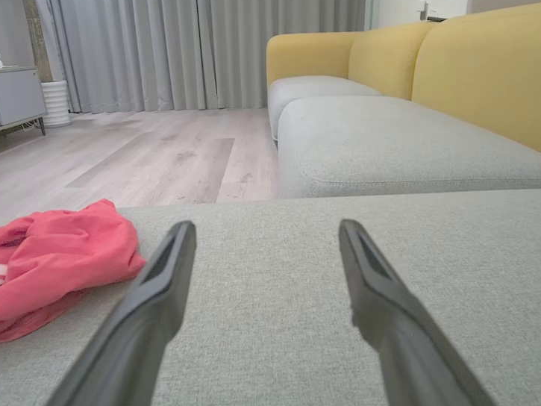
<question>Is distance camera to the spot at (63, 156) smaller than 5 ft? True or false?</question>
<answer>False.</answer>
<question>the spot at (205, 25) vs the spot at (66, 131), which is further away
Answer in a sentence.</question>
<answer>Between the spot at (205, 25) and the spot at (66, 131), the greater distance from the camera belongs to the spot at (205, 25).</answer>
<question>Quick check: how far is the spot at (205, 25) from the spot at (20, 159)? A rough figure will do. Answer in a sentence.</question>
<answer>The distance from the spot at (205, 25) to the spot at (20, 159) is 7 ft.</answer>
<question>Check whether the distance from the camera to the spot at (20, 159) exceeds 15 ft. True or false?</question>
<answer>False.</answer>
